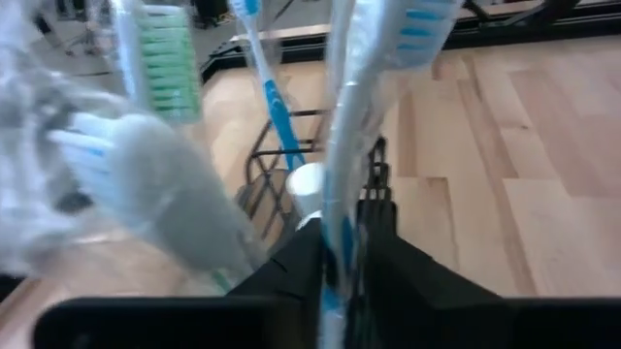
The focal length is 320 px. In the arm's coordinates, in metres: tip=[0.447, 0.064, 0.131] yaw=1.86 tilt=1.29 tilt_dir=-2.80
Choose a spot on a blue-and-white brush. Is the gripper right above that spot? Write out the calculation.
Blue-and-white brush: pixel (342, 145)
Spot straight below the gripper: (342, 232)
Gap right in the picture ~ 0.004 m
Gap up in the picture ~ -0.005 m (as if seen from straight overhead; perspective puts the point's pixel above the landing spot)
Picture right, in the arm's axes = (cos(yaw), sin(yaw)) = (cos(1.86), sin(1.86)) = (-0.285, 0.958)
Picture up, in the arm's axes = (-sin(yaw), cos(yaw)) = (-0.958, -0.285)
Move = gap right * picture right + gap up * picture up = 0.004 * (-0.285, 0.958) + (-0.005) * (-0.958, -0.285) = (0.004, 0.005) m
Goal = tip + move = (0.447, 0.064) + (0.004, 0.005) = (0.451, 0.069) m
Distance to move = sqrt(0.004**2 + 0.005**2) = 0.006 m
Lined up (within 0.02 m)? 0.006 < 0.02, so yes
